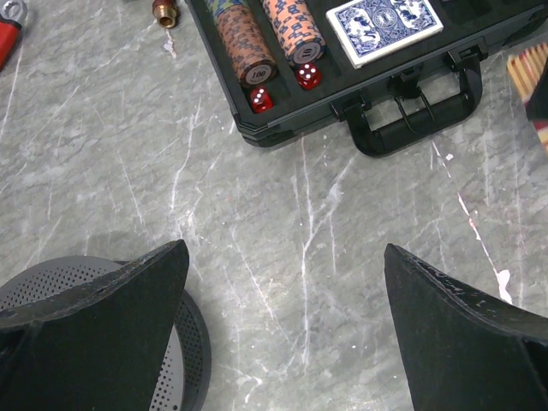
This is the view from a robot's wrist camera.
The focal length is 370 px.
Prompt: Tell me the sideways offset of the grey perforated disc at pixel column 62, row 273 relative to the end effector. Report lengths in meters.
Response: For the grey perforated disc at pixel column 62, row 273: 0.197 meters left.

Prompt: Tell me the sideways offset of the black case at pixel column 485, row 23 relative to the end effector. Report lengths in meters.
Response: For the black case at pixel column 485, row 23: 0.178 meters right.

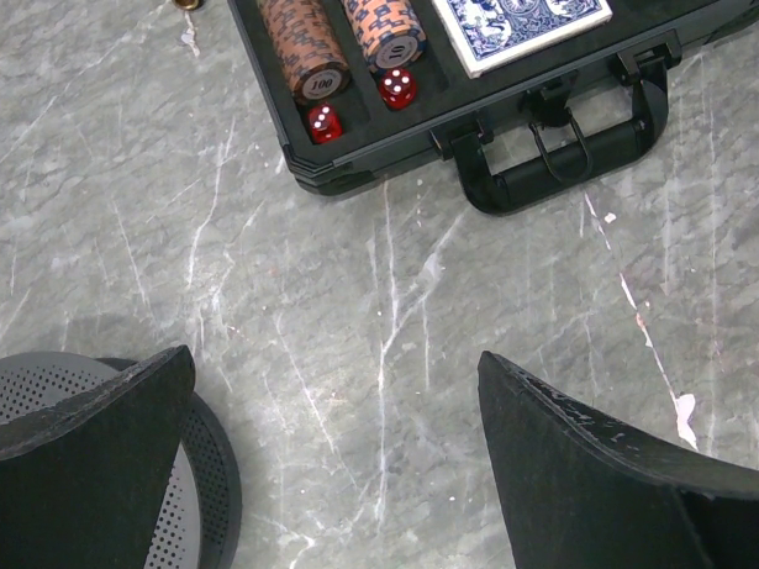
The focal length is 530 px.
Prompt: Tell me the sideways offset of the black case at pixel column 467, row 107 relative to the end effector. Report lengths in meters.
Response: For the black case at pixel column 467, row 107: 0.071 meters right.

Prompt: Tell me the sideways offset of the grey perforated disc at pixel column 27, row 382 relative to the end effector. Report lengths in meters.
Response: For the grey perforated disc at pixel column 27, row 382: 0.185 meters left.

